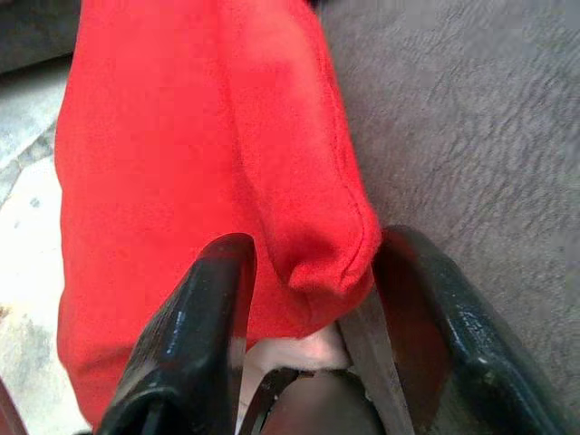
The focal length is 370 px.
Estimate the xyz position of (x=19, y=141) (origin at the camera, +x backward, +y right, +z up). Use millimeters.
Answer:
(-816, -603, 165)

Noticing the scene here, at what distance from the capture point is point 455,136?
127mm

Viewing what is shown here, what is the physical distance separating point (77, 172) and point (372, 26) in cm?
20.2

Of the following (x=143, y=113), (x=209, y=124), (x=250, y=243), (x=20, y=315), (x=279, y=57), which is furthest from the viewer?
(x=20, y=315)

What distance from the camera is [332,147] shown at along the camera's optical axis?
4.17 inches

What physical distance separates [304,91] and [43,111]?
3.151 feet

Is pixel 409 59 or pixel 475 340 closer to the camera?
pixel 475 340

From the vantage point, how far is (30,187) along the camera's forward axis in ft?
2.441

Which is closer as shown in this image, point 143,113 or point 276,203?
point 276,203

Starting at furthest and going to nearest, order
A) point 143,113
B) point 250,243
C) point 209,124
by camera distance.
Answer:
1. point 143,113
2. point 209,124
3. point 250,243

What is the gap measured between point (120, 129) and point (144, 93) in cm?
2.7

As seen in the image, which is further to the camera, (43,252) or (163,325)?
(43,252)

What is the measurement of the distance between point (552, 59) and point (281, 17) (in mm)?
96

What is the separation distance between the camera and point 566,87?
0.118 m

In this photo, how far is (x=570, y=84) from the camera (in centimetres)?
11.8

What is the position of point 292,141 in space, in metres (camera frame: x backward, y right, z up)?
(-0.110, 0.001, 0.022)

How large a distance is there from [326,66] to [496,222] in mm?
77

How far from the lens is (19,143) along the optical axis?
0.813 meters

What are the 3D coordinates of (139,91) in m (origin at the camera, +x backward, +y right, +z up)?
(-0.219, -0.090, 0.074)

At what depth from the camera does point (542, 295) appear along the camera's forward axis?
0.103m

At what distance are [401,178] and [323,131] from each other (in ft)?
0.110

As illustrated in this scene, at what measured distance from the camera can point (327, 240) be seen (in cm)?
8.5

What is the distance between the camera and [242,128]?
132mm
